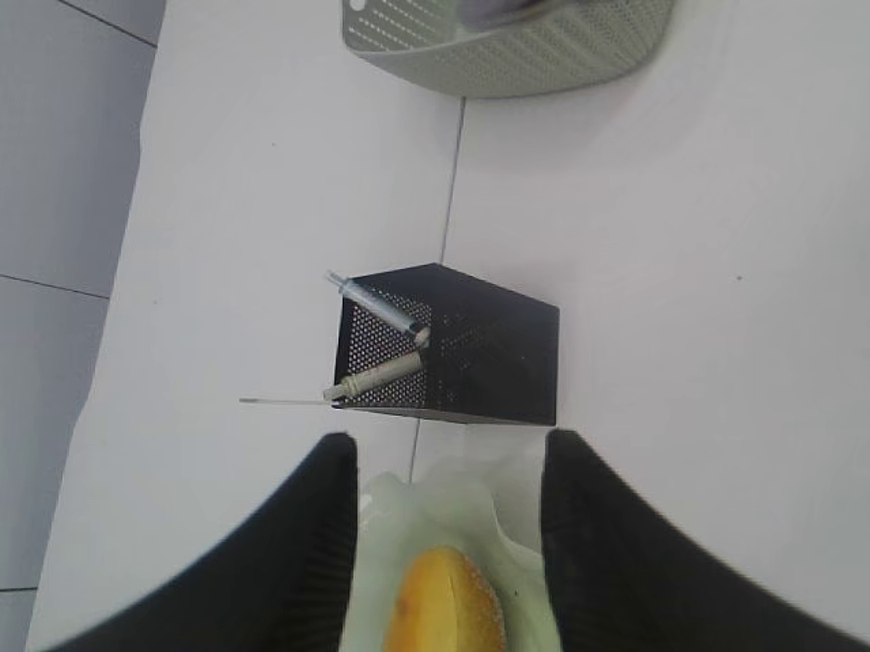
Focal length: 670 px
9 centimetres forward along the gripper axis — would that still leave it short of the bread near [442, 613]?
Yes
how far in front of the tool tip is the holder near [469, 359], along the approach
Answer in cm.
About 19.8 centimetres
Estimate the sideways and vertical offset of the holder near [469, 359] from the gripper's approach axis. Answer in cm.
1.4 centimetres right, 7.2 centimetres down
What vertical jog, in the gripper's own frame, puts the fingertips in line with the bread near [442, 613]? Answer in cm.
19.5 centimetres down
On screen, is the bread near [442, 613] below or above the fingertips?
Below
